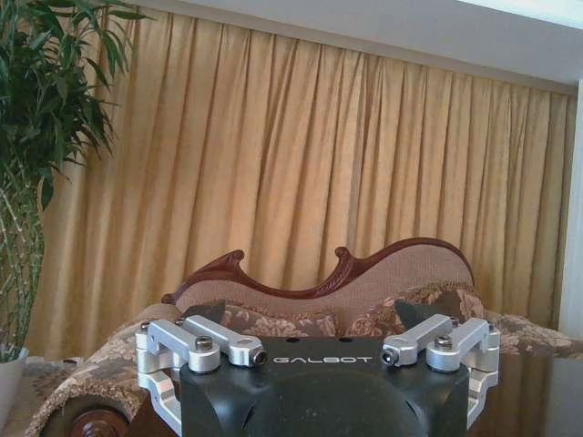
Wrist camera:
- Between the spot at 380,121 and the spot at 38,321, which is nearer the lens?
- the spot at 38,321
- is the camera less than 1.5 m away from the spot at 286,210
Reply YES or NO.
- NO
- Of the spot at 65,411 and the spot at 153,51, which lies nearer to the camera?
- the spot at 65,411
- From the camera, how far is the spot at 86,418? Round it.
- 0.9 m
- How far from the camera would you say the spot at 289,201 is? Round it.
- 2.4 m
